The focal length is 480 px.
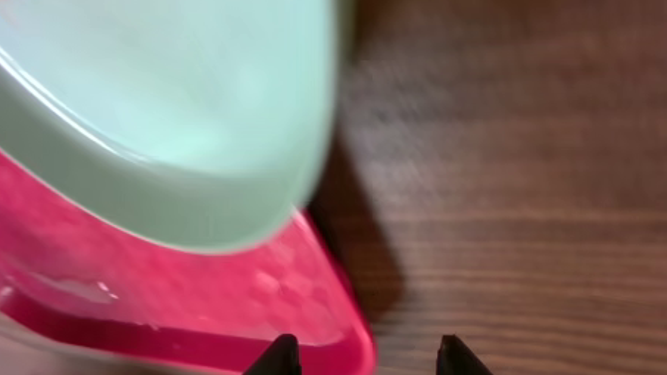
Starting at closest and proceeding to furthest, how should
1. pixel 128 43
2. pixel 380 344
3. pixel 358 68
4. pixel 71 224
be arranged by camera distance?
pixel 358 68 < pixel 128 43 < pixel 380 344 < pixel 71 224

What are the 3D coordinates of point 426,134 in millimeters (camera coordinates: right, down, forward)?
(25, -14, 127)

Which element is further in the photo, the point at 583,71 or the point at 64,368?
the point at 64,368

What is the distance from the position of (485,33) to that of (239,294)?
161 millimetres

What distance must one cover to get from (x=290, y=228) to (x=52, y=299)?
9.31 inches

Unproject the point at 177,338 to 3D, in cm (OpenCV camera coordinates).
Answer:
(-8.5, 8.4, 27.0)

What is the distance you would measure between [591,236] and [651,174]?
2.5 cm

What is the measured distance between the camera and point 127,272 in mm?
251

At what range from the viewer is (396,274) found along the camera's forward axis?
0.17 m

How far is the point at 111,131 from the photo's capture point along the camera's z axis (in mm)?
175

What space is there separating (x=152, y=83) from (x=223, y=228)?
1.97 inches

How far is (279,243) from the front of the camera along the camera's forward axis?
7.06 inches

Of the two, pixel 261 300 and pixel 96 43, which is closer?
pixel 96 43

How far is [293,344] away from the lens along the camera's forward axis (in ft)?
0.29

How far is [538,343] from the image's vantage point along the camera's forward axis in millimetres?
162

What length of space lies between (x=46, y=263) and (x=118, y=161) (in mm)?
153

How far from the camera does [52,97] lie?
17.8cm

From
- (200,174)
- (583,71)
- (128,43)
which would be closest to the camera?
(583,71)

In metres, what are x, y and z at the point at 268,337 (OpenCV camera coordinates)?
(-0.031, 0.072, 0.233)

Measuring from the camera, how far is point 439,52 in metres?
0.11

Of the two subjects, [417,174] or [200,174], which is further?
[200,174]

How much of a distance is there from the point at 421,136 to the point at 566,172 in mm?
38

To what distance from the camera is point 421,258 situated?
0.520ft
